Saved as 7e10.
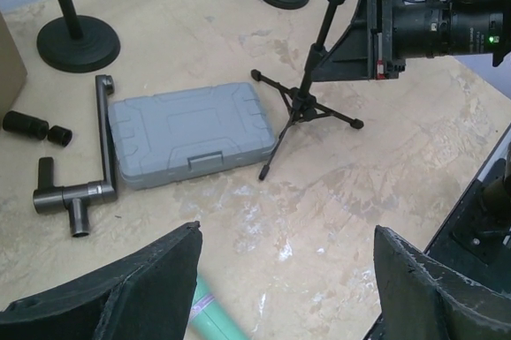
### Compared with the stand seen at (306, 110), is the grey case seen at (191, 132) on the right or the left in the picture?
Left.

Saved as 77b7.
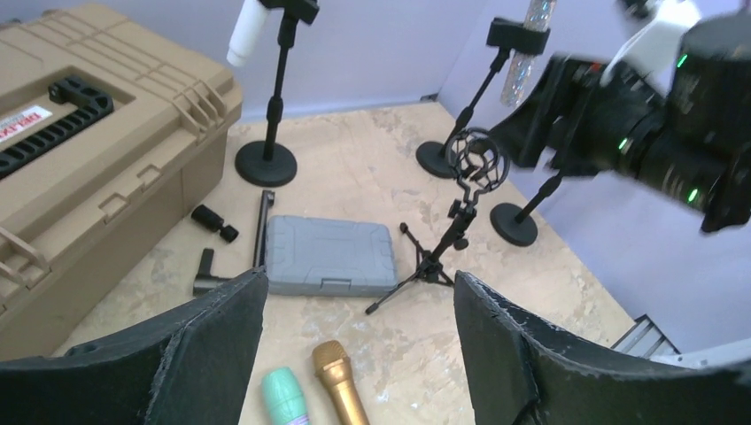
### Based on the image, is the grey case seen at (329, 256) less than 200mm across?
Yes.

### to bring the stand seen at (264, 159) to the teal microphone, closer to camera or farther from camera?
Closer.

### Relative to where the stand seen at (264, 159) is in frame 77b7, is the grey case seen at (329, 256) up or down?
Down.

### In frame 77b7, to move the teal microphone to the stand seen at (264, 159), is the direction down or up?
Up.

